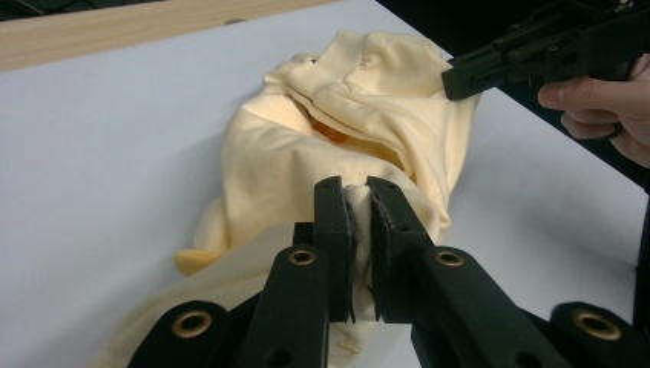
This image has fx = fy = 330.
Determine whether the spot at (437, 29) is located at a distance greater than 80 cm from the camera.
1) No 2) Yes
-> 1
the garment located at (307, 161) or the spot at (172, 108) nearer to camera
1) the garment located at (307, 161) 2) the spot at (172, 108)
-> 1
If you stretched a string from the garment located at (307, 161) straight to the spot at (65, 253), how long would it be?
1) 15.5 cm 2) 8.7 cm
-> 1
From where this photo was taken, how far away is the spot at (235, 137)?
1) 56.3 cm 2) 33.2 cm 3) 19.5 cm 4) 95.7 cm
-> 3
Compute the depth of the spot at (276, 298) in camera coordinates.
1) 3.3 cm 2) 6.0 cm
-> 2
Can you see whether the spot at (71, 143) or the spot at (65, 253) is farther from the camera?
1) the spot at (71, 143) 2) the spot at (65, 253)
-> 1
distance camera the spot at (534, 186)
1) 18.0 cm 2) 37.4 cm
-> 2
